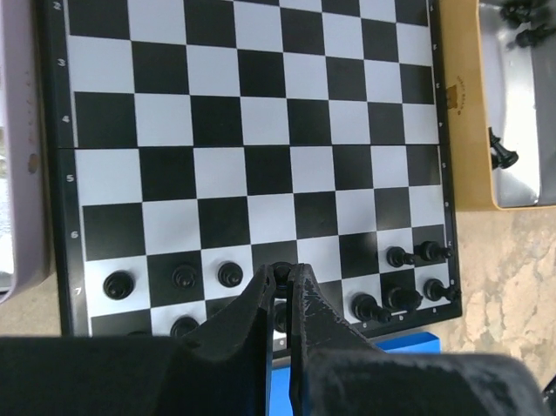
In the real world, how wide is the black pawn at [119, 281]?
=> 17mm
